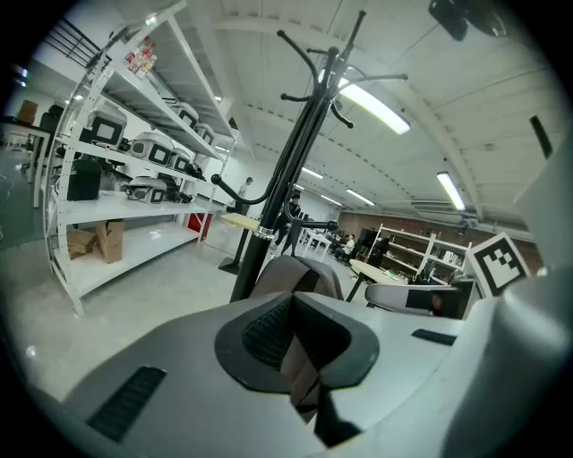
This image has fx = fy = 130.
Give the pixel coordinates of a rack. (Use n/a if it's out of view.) (287, 170)
